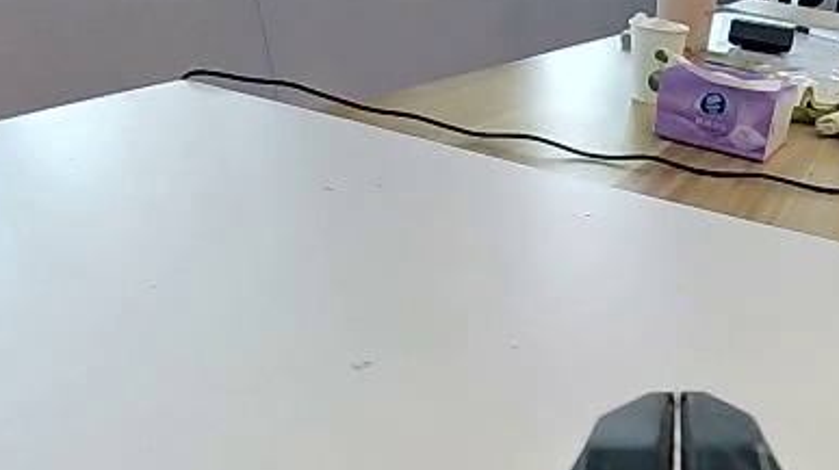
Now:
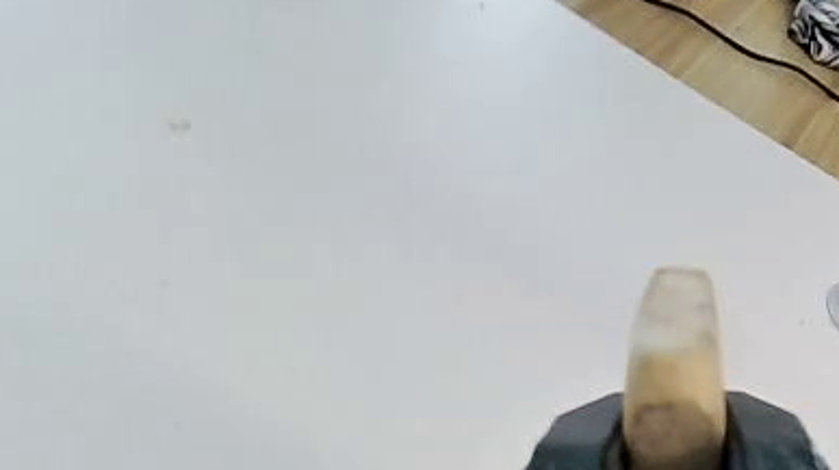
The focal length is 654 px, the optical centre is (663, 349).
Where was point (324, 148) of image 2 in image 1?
[485, 353]
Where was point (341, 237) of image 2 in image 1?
[513, 423]
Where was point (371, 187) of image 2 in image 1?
[530, 375]
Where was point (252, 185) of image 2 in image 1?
[433, 396]
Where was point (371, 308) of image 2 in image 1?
out of view
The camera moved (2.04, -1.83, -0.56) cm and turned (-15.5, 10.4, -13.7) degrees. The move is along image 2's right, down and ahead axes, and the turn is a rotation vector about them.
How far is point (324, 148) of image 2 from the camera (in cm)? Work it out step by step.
In image 1: (485, 353)
Lens distortion: small
Corrected for the turn = (485, 353) rotated by (15.5, -10.4, 13.7) degrees = (365, 103)
Disparity in y = 103 - 148 = -45 px
Pixels from centre = 103 - 349 = -246 px
Depth = (focal length * move down - pixels from centre * move ahead) / disparity = (654 * (-1.83) - (-246) * (-0.56)) / (-45) = (-1196.82 - 137.76) / (-45) = -1334.58 / (-45) = 29.7 cm
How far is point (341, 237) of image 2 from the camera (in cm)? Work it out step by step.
In image 1: (513, 423)
Lens distortion: small
Corrected for the turn = (513, 423) rotated by (15.5, -10.4, 13.7) degrees = (386, 189)
Disparity in y = 189 - 237 = -48 px
Pixels from centre = 189 - 349 = -160 px
Depth = (focal length * move down - pixels from centre * move ahead) / disparity = (654 * (-1.83) - (-160) * (-0.56)) / (-48) = (-1196.82 - 89.6) / (-48) = -1286.42 / (-48) = 26.8 cm
